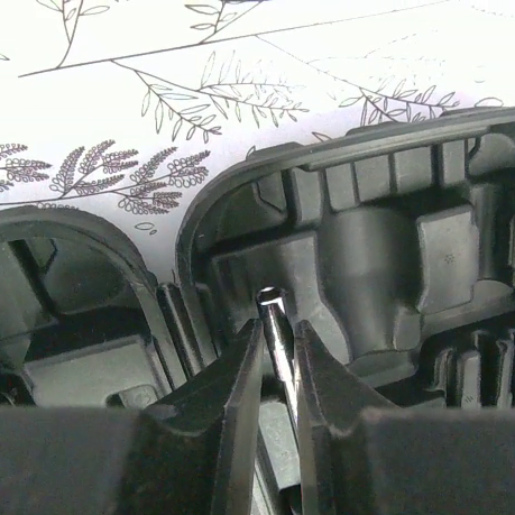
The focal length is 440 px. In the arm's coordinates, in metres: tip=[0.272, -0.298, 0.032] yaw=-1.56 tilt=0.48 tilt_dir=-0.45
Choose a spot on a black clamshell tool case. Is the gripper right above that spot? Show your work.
Black clamshell tool case: at (438, 247)
Where the gripper would land: (276, 329)
Gap right in the image ≈ 0.055 m
Gap up in the image ≈ 0.026 m
Image right, in the arm's axes = (cos(yaw), sin(yaw)) = (cos(-1.56), sin(-1.56)) = (0.011, -1.000)
Image up, in the arm's axes = (-sin(yaw), cos(yaw)) = (1.000, 0.011)
Move = gap right · image right + gap up · image up = 0.055 · (0.011, -1.000) + 0.026 · (1.000, 0.011) = (0.027, -0.055) m
Target = tip + move = (0.272, -0.298) + (0.027, -0.055) = (0.299, -0.353) m
Distance to move = √(0.027² + (-0.055)²) = 0.061 m
Lined up (within 0.02 m)? 0.061 ≥ 0.02, so no
